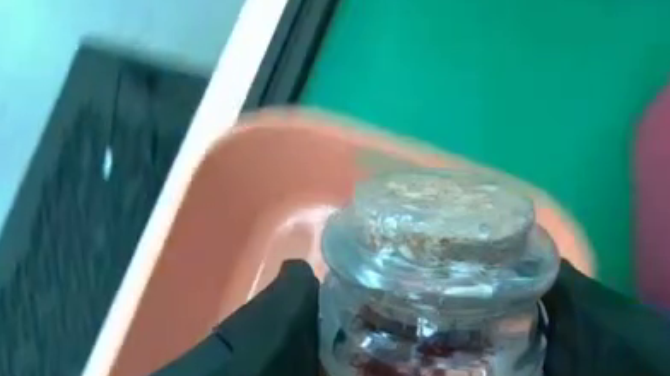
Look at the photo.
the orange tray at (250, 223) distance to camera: 27 centimetres
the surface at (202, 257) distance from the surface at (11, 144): 109 centimetres
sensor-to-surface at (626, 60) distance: 28 centimetres
